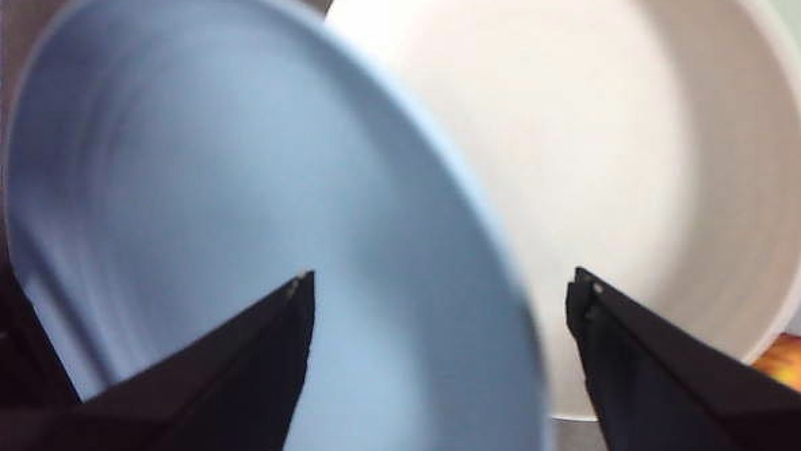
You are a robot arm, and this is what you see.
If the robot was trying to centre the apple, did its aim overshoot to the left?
yes
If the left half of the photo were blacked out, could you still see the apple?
yes
